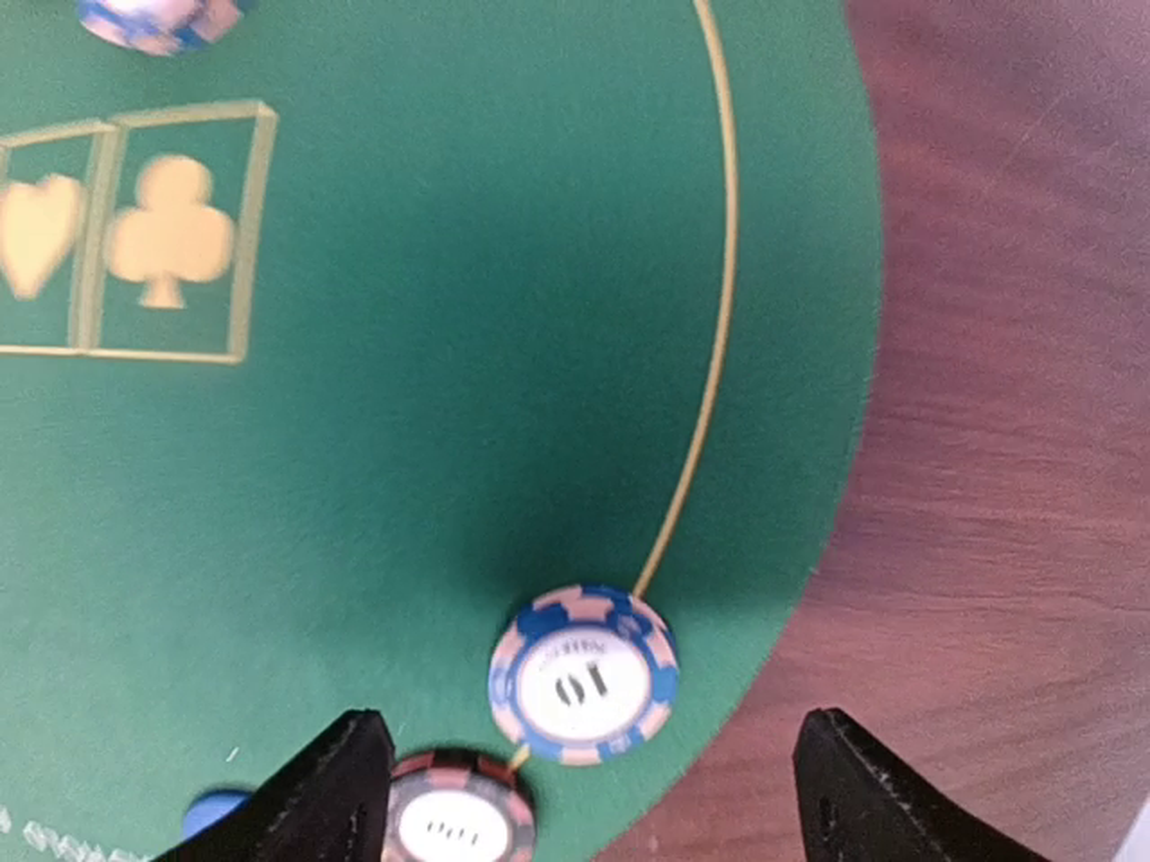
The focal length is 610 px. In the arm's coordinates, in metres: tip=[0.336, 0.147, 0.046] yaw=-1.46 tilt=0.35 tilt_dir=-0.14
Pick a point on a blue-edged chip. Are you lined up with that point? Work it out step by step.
Blue-edged chip: pixel (584, 665)
Spot straight below the gripper: (581, 680)
Error right in the picture ≈ 0.000 m
Error up in the picture ≈ 0.003 m
Picture right, in the arm's axes = (cos(yaw), sin(yaw)) = (cos(-1.46), sin(-1.46)) = (0.111, -0.994)
Picture up, in the arm's axes = (-sin(yaw), cos(yaw)) = (0.994, 0.111)
Move = error right × picture right + error up × picture up = 0.000 × (0.111, -0.994) + 0.003 × (0.994, 0.111) = (0.003, 0.000) m
New position = tip + move = (0.336, 0.147) + (0.003, 0.000) = (0.339, 0.147) m
Distance to move = √(0.003² + 0.000²) = 0.003 m
Lined up (within 0.02 m)? 0.003 < 0.02, so yes
